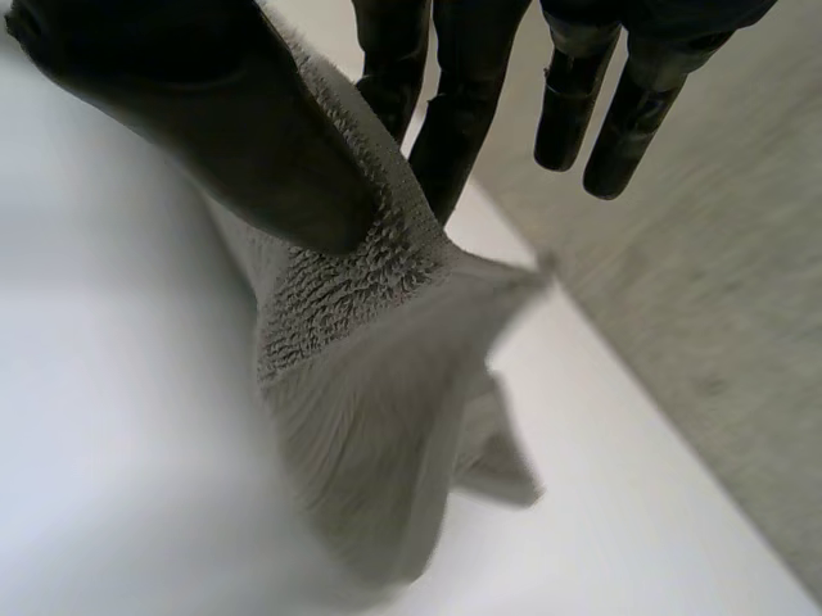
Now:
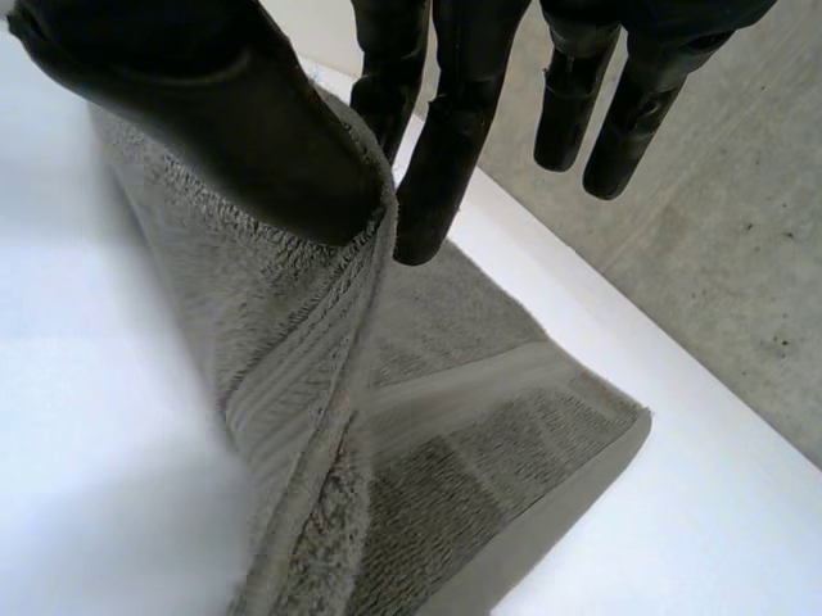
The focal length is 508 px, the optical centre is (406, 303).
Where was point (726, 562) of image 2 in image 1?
[602, 575]
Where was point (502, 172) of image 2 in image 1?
[491, 189]
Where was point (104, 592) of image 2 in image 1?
[101, 572]
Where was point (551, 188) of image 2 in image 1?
[534, 209]
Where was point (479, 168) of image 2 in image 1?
[473, 178]
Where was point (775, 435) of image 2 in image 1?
[695, 463]
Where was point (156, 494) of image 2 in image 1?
[141, 503]
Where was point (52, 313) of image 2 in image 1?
[72, 355]
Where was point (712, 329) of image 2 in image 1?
[658, 361]
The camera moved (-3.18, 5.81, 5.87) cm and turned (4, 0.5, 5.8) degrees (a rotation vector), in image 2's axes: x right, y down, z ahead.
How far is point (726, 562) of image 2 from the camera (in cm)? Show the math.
In image 1: (602, 575)
Lens distortion: small
Corrected for the turn = (602, 575) rotated by (-4, -0.5, -5.8) degrees = (634, 599)
Parallax in x = 634 - 726 = -92 px
Pixels from centre = 634 - 406 = 228 px
Depth = (focal length · move right - pixels from centre · move ahead) / parallax = (508 · (-3.18) - 228 · 5.87) / (-92) = (-1615.44 - 1338.36) / (-92) = -2953.8 / (-92) = 32.1 cm
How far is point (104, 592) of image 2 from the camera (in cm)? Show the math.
In image 1: (101, 572)
Lens distortion: small
Corrected for the turn = (101, 572) rotated by (-4, -0.5, -5.8) degrees = (114, 653)
Parallax in y = 653 - 592 = 61 px
Pixels from centre = 653 - 303 = 350 px
Depth = (focal length · move down - pixels from centre · move ahead) / parallax = (508 · 5.81 - 350 · 5.87) / 61 = (2951.48 - 2054.5) / 61 = 896.98 / 61 = 14.7 cm
